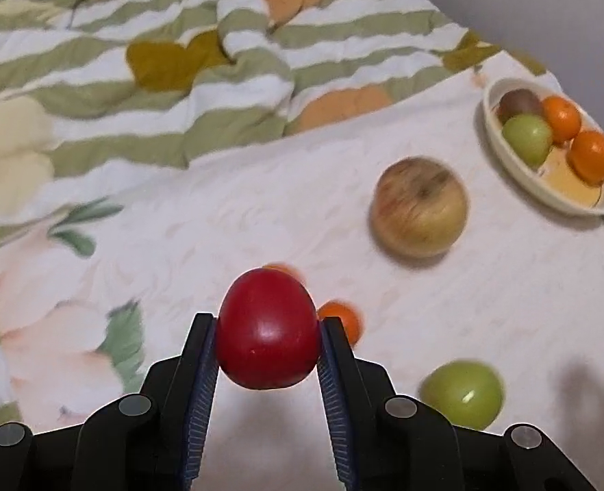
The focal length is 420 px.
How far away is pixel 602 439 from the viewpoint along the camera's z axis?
0.26 m

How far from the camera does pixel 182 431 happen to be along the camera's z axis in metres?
0.07

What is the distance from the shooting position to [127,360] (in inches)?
9.77

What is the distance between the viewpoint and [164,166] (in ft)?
1.76

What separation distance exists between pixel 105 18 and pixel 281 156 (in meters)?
0.68

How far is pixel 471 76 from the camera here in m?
0.48

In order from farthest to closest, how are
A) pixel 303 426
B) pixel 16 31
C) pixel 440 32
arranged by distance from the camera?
1. pixel 440 32
2. pixel 16 31
3. pixel 303 426

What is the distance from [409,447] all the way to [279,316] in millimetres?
53

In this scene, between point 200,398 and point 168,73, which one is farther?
point 168,73

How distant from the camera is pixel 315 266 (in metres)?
0.31

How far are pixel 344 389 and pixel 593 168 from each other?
0.44 meters

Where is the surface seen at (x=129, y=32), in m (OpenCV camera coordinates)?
(-0.336, -0.419, 0.705)

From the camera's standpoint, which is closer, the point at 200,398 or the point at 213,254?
the point at 200,398

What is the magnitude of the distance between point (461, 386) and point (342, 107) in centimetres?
48.4

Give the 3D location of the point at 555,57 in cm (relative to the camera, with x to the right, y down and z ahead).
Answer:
(64.1, -44.9, 83.4)

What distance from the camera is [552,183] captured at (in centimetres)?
39.0

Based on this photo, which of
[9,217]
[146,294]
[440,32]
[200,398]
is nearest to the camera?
[200,398]

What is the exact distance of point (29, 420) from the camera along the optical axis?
0.693 feet

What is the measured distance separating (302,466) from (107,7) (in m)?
0.95

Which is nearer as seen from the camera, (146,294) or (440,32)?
(146,294)

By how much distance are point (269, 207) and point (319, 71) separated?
491mm

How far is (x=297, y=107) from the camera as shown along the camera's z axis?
25.51 inches

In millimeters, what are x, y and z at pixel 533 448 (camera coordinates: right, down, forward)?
(46, 40, 67)
